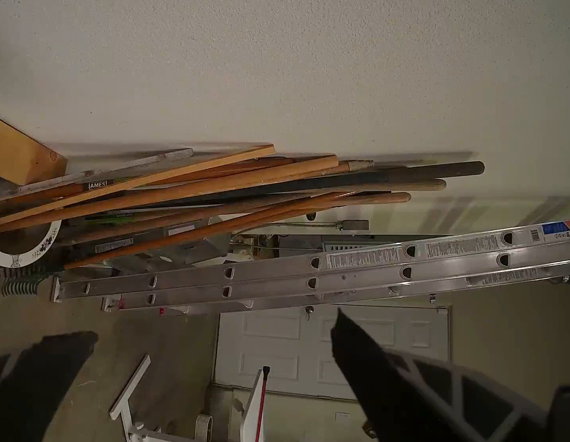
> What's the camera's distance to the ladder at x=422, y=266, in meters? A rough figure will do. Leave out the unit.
1.3
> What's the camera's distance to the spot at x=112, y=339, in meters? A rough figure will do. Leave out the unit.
2.0
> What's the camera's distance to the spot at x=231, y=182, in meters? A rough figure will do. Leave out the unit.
1.1
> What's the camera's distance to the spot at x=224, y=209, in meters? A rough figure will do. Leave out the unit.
1.2
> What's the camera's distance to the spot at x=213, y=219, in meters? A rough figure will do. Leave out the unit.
1.3
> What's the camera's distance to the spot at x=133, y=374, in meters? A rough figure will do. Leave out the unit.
2.3
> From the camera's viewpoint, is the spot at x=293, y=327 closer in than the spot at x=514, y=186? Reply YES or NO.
NO
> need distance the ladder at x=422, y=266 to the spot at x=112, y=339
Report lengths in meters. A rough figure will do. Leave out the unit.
1.7
